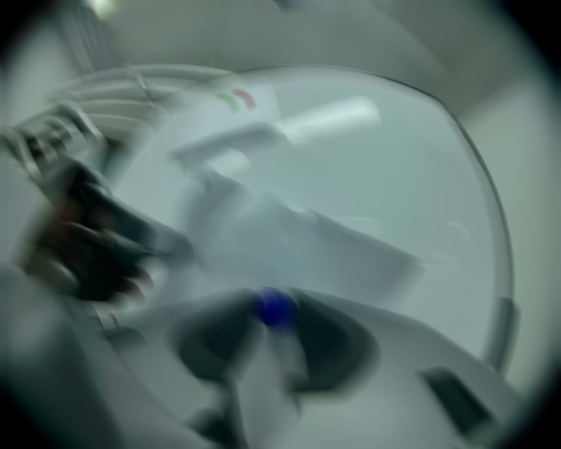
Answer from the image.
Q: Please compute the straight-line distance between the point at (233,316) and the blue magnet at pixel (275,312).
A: 0.037 m.
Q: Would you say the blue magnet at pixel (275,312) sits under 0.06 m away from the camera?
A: No.
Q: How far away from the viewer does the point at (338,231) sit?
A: 0.126 m.
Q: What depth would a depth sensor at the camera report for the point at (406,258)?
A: 0.106 m.
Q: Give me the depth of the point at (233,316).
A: 0.072 m.
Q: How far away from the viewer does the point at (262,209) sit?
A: 0.137 m.
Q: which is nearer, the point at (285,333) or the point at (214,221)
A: The point at (285,333).
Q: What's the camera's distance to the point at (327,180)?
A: 0.150 m.
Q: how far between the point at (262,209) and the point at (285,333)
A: 0.118 m.
